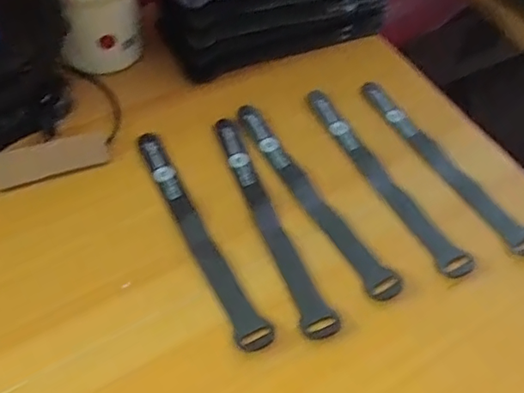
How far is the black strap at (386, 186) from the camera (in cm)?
42.2
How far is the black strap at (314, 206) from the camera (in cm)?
41.5
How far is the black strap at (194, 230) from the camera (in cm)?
39.6
